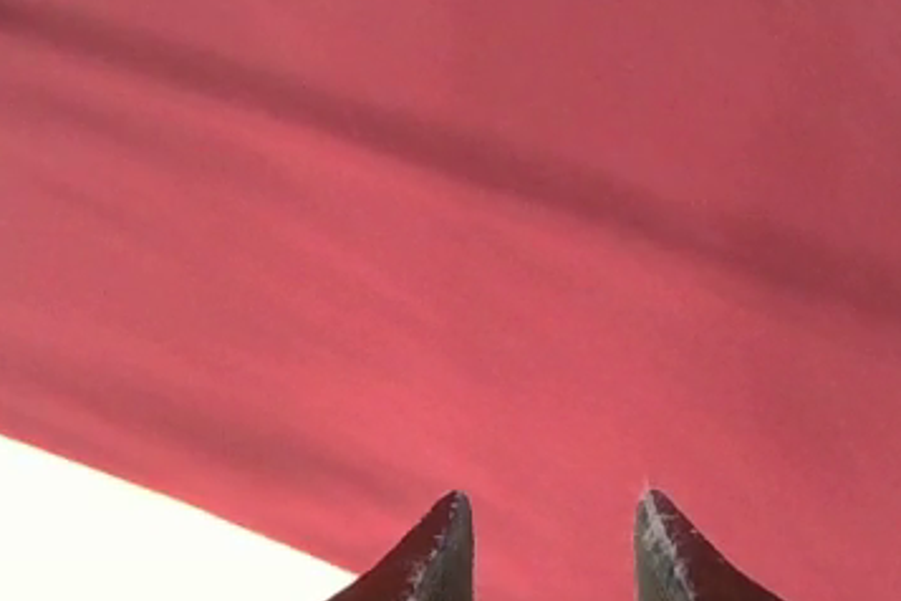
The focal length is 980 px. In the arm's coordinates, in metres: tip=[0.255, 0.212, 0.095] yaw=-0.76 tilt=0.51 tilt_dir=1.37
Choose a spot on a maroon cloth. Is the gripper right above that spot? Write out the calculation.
Maroon cloth: pixel (861, 167)
Where the gripper would land: (661, 332)
Gap right in the image ≈ 0.038 m
Gap up in the image ≈ 0.039 m
Image right, in the arm's axes = (cos(yaw), sin(yaw)) = (cos(-0.76), sin(-0.76)) = (0.725, -0.689)
Image up, in the arm's axes = (-sin(yaw), cos(yaw)) = (0.689, 0.725)
Move = gap right × image right + gap up × image up = 0.038 × (0.725, -0.689) + 0.039 × (0.689, 0.725) = (0.054, 0.002) m
Goal = tip + move = (0.255, 0.212) + (0.054, 0.002) = (0.309, 0.214) m
Length of the move = √(0.054² + 0.002²) = 0.054 m
Lined up (within 0.02 m)? 0.054 ≥ 0.02, so no
